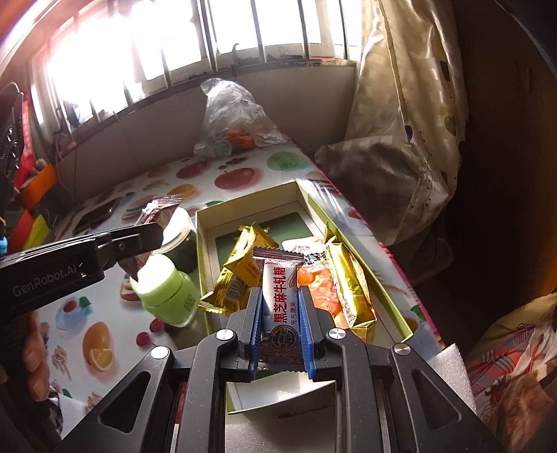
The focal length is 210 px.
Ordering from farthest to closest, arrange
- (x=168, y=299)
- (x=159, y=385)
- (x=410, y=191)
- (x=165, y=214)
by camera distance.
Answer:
(x=410, y=191) → (x=168, y=299) → (x=165, y=214) → (x=159, y=385)

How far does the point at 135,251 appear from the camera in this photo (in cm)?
10.8

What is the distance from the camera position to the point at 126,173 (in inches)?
21.87

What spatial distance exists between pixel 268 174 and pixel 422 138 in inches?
15.29

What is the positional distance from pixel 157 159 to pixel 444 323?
3.519 ft

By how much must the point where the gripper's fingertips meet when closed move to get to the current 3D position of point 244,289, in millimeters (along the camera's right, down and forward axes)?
(-31, 11, 61)

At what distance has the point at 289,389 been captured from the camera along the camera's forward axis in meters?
0.143

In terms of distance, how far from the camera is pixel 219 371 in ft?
0.198

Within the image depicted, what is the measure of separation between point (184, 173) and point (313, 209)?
14.34 inches

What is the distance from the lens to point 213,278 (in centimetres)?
23.3

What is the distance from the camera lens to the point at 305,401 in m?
0.134

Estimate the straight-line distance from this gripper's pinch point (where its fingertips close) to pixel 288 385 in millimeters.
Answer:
86

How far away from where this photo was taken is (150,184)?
0.474 metres

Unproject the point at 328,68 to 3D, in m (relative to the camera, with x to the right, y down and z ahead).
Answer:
(0.158, -0.522, 0.501)

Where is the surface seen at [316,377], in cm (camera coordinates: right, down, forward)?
(1.4, 5.0, 6.4)

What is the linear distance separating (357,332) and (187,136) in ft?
2.126

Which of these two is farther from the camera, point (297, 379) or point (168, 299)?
point (168, 299)

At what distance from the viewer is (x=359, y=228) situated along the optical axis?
0.859ft

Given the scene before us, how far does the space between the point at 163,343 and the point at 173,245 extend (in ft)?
0.353

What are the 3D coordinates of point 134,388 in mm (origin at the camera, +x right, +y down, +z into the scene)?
(-47, 50, 45)

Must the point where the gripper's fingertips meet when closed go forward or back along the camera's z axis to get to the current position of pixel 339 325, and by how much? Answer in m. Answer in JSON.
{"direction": "forward", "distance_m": 0.025}

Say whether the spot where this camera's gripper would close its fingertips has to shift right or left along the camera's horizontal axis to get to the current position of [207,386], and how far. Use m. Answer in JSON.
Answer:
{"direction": "left", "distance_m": 0.022}

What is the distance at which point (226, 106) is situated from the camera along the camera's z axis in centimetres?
40.5

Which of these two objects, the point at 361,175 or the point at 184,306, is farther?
the point at 361,175

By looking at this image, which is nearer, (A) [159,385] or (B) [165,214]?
(A) [159,385]

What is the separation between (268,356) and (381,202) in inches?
20.98

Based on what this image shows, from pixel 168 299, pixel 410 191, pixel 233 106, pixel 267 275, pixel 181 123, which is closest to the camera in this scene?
pixel 267 275
